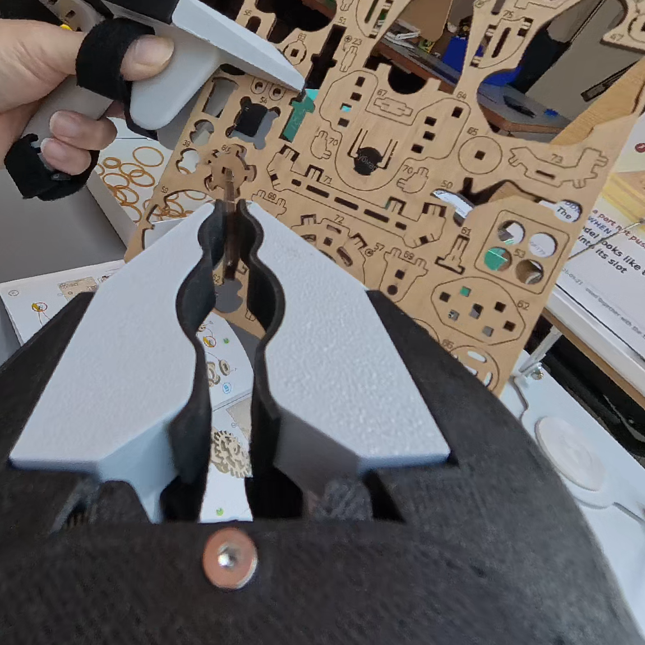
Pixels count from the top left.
pixel [279, 106] camera range (centimeters): 18.9
real distance pixel [451, 72] to pixel [335, 419] (centimeters): 212.1
real distance pixel [82, 484] to pixel [279, 106] (centimeters): 17.5
Distance (pixel [618, 84], pixel [274, 149]) (centimeters): 29.2
pixel [82, 484]-pixel [451, 72] closer to camera: pixel [82, 484]
pixel [274, 149] distance to camera (centimeters): 19.0
pixel [335, 419] distance from lens (centimeters): 7.5
